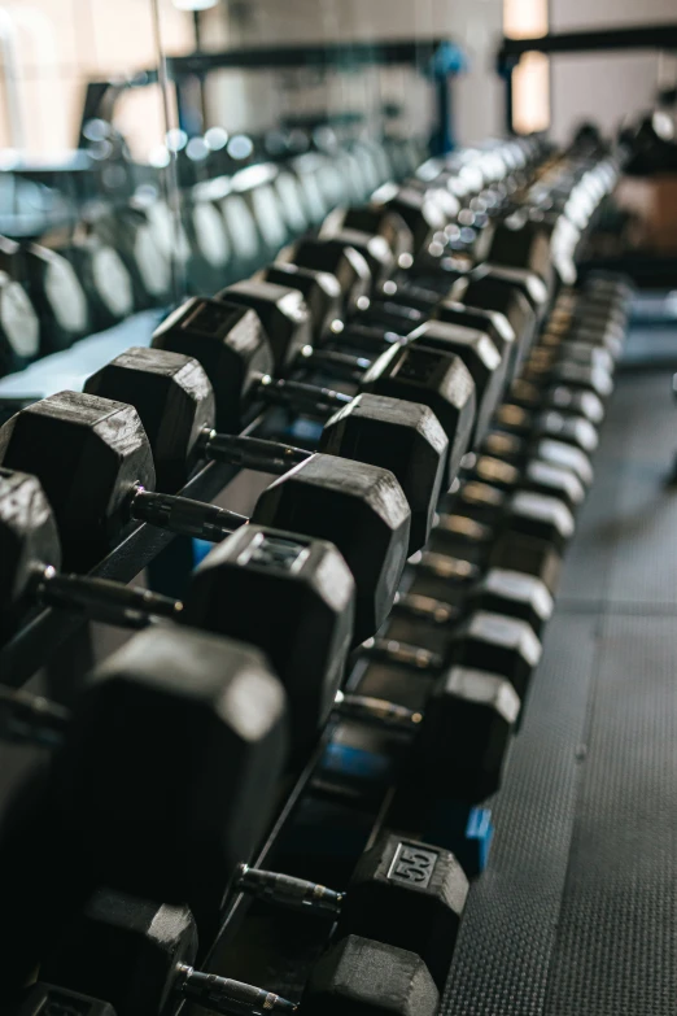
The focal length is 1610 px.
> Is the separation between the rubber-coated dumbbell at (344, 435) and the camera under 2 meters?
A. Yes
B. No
A
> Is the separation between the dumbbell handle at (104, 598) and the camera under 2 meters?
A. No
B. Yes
B
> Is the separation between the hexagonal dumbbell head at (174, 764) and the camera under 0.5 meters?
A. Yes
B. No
B
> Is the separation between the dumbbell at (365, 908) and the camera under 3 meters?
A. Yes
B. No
A
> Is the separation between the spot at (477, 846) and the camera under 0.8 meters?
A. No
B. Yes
A
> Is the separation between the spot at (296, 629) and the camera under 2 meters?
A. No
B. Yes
B
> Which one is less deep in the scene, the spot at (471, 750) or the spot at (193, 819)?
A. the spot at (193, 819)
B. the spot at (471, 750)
A
